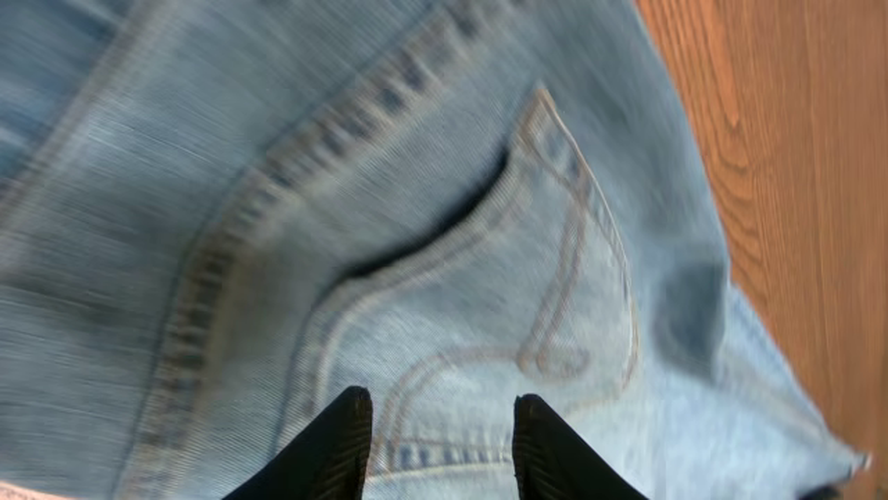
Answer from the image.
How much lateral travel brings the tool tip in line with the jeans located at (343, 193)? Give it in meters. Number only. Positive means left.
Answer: 0.035
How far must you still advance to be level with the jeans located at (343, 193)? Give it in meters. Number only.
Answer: 0.081
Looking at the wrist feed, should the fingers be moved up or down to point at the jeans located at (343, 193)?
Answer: up
